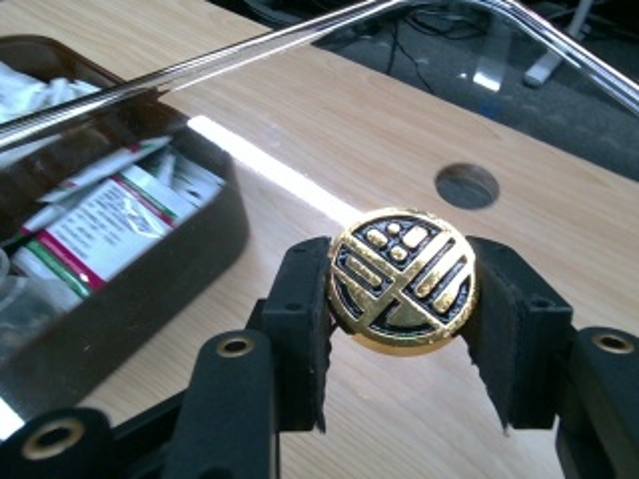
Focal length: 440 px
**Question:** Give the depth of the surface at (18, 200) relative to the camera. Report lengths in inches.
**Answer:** That's 11 inches.

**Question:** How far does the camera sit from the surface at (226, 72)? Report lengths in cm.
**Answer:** It's roughly 43 centimetres from the lens.

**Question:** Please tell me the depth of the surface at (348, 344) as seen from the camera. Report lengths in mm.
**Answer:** The depth is 255 millimetres.

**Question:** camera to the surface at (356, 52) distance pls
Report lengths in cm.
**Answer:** Estimated at 162 centimetres.

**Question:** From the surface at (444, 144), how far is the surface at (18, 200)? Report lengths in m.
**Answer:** 0.31 metres

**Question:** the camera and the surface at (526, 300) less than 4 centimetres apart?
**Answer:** no

